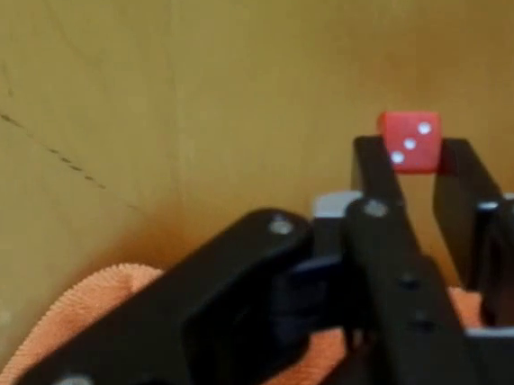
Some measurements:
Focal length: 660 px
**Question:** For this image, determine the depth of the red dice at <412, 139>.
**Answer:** 168mm

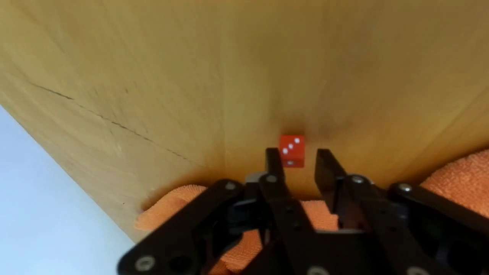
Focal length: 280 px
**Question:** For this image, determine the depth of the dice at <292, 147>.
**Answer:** 168mm

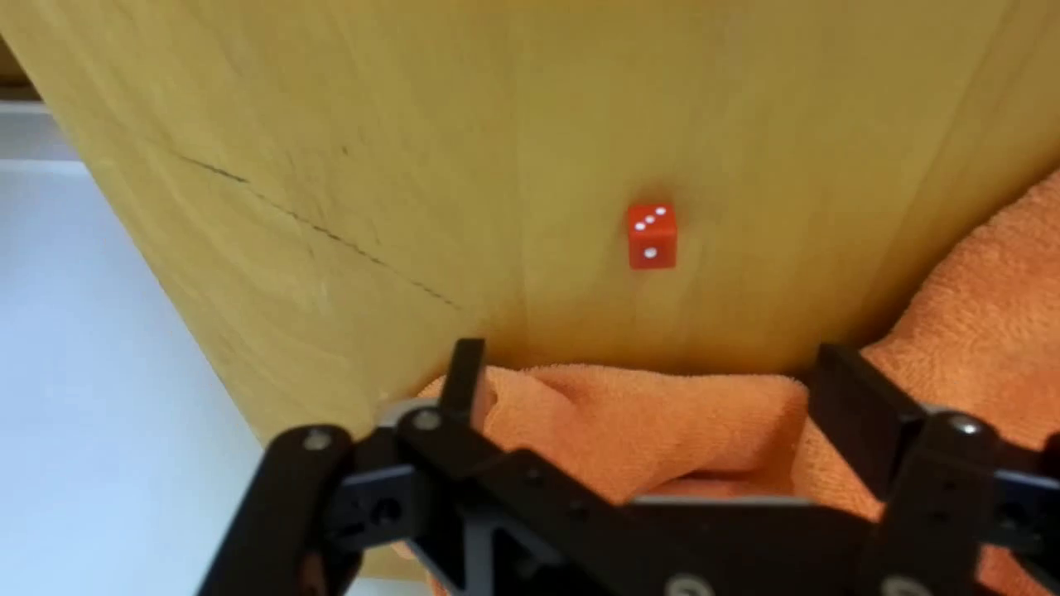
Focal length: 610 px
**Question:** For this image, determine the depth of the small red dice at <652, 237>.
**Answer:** 196mm

